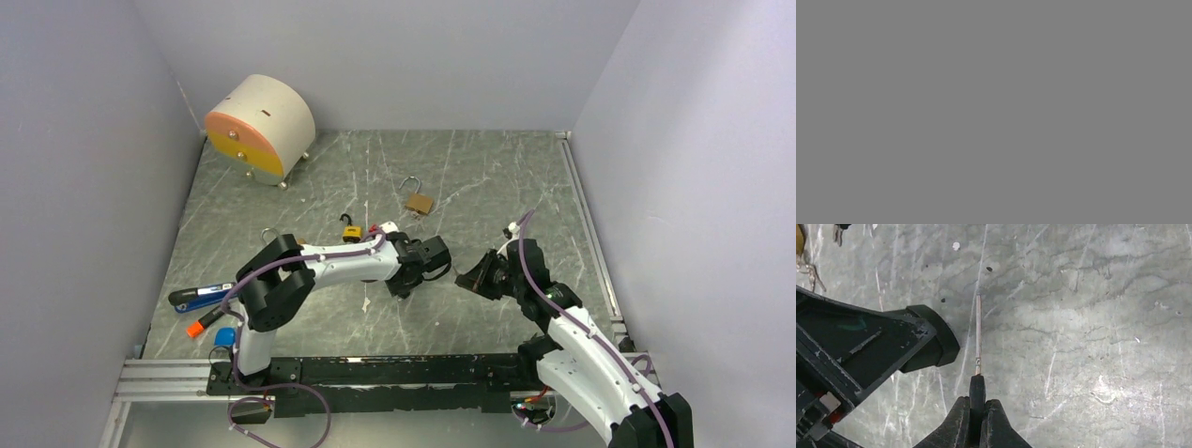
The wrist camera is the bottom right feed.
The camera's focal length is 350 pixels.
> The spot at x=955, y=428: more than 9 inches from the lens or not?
nope
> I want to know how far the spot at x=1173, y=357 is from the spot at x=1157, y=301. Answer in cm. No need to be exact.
Straight line: 3 centimetres.
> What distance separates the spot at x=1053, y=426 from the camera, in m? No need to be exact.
Roughly 0.23 metres from the viewpoint.
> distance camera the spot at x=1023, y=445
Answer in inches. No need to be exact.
Its depth is about 3 inches.
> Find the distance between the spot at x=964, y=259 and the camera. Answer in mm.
260 millimetres, roughly.
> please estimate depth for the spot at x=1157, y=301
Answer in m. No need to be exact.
The spot at x=1157, y=301 sits about 0.18 metres away.
